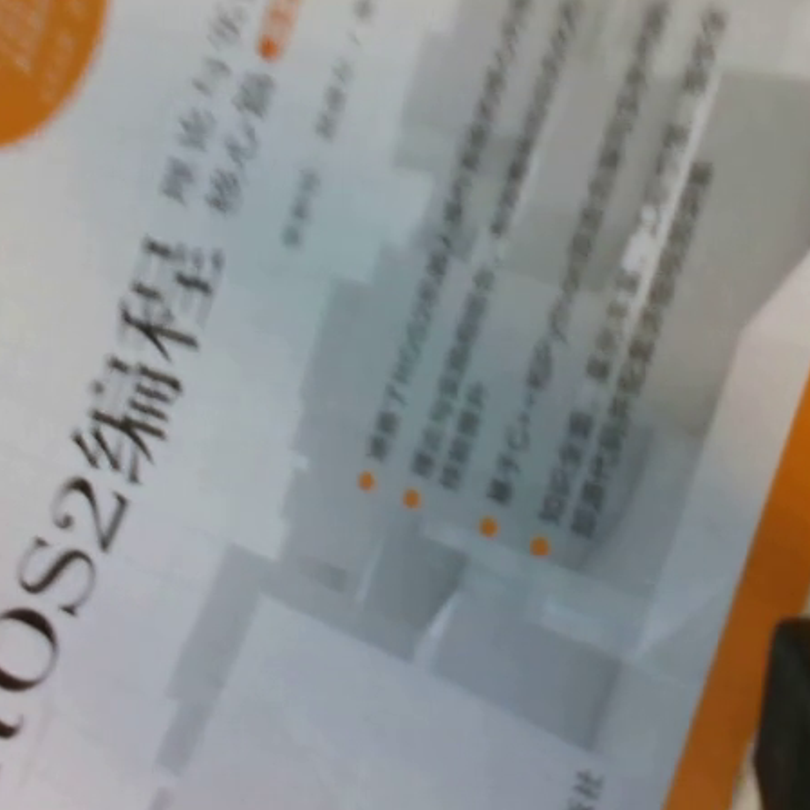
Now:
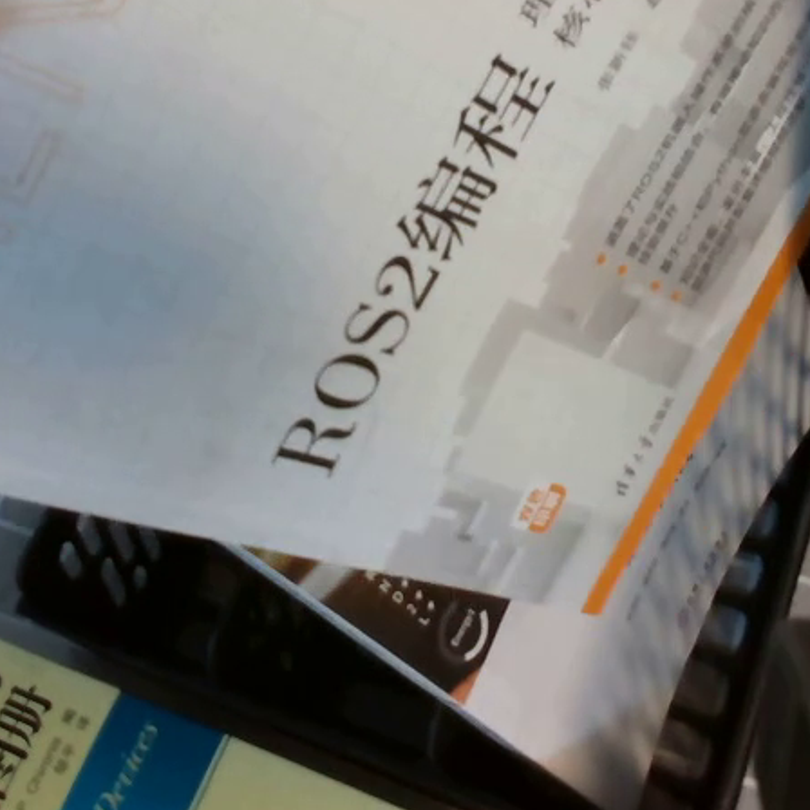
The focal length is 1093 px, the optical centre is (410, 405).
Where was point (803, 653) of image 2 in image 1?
on the gripper
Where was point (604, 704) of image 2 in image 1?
out of view
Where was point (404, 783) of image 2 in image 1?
out of view
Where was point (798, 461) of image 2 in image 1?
out of view
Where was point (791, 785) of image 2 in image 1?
on the gripper
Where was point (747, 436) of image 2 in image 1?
out of view
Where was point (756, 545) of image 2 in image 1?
out of view
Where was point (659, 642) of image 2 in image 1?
out of view
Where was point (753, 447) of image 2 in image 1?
out of view
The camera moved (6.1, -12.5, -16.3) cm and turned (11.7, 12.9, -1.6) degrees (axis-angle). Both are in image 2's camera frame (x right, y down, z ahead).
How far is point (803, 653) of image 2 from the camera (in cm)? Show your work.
In image 1: it moves with the camera, so can't triangulate
Depth ≈ 10.6 cm
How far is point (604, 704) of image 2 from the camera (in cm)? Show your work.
In image 1: out of view, so can't triangulate
Depth ≈ 33.4 cm
